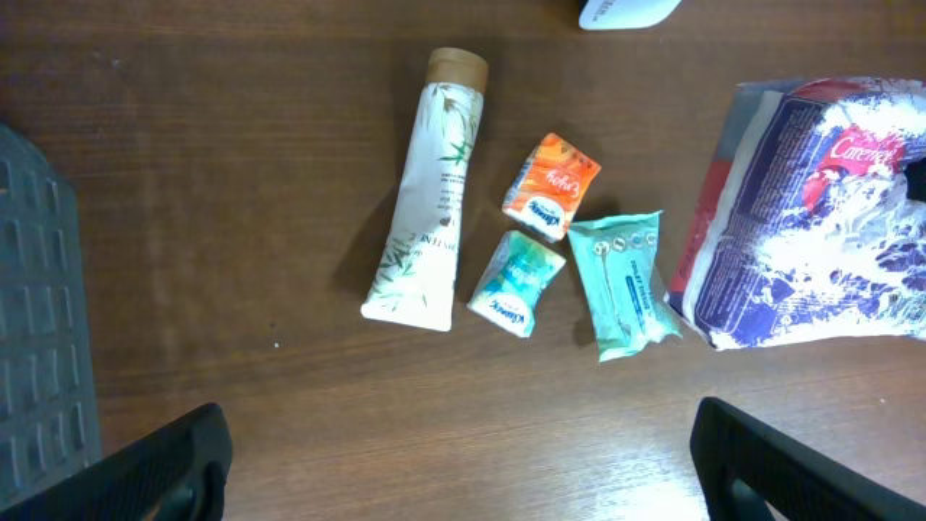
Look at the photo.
Does the grey bin at pixel (x=49, y=427) have to move left or right to be centred horizontally in the picture? Right.
Horizontal position check: is the green packet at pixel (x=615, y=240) right or left of the grey bin at pixel (x=49, y=427) in the image? Right.
to bring the grey bin at pixel (x=49, y=427) to the green packet, closer to camera or farther from camera? Farther.
